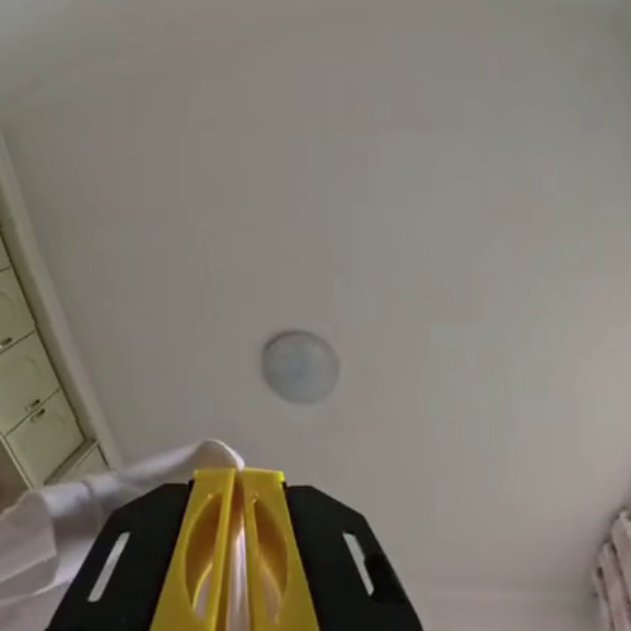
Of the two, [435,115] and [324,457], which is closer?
[435,115]

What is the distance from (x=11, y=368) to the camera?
2170mm

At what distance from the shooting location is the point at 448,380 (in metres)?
2.12

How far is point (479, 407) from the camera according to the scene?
212.7 cm

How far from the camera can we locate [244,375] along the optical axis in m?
2.36

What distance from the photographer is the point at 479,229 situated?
187.2 cm

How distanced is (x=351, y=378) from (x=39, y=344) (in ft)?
6.36

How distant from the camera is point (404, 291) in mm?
2033

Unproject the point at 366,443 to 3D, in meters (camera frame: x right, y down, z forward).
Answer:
(0.297, 0.694, 2.336)

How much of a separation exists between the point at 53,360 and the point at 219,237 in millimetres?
1404

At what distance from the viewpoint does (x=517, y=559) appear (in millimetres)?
2365

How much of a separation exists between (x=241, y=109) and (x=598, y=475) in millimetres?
2556

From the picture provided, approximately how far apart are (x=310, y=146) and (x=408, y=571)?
260.6cm

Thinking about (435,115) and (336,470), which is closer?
(435,115)

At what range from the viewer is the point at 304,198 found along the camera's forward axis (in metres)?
1.99

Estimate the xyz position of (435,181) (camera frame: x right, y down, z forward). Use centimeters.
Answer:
(51.1, -58.9, 185.0)

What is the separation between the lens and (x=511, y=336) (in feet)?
6.49

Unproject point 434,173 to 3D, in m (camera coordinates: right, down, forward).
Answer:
(0.503, -0.619, 1.842)

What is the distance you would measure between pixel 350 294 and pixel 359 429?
75.6 cm

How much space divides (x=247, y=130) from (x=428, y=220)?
0.87 m
